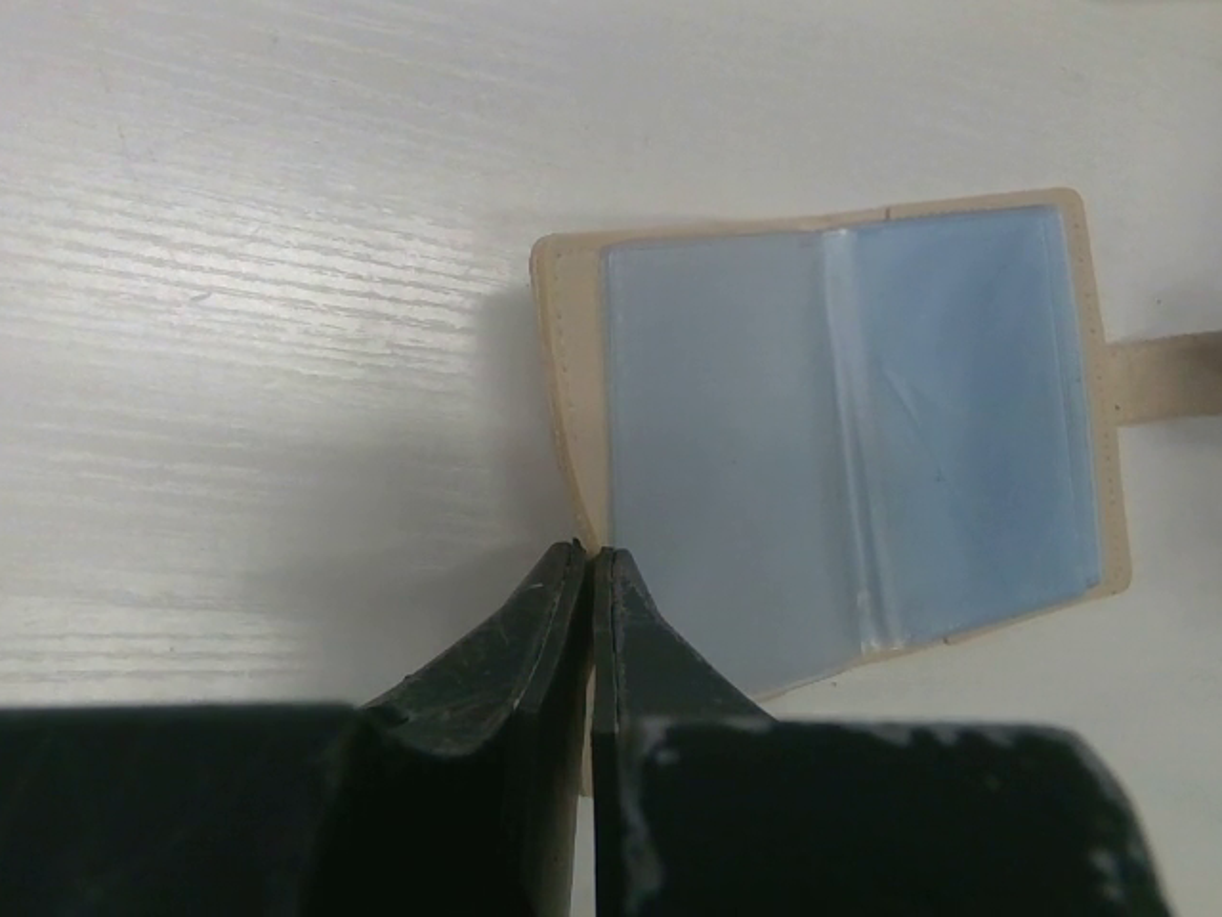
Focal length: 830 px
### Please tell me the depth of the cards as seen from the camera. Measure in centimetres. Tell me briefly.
The depth is 19.5 cm.

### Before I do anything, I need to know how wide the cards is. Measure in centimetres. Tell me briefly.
10.1 cm or so.

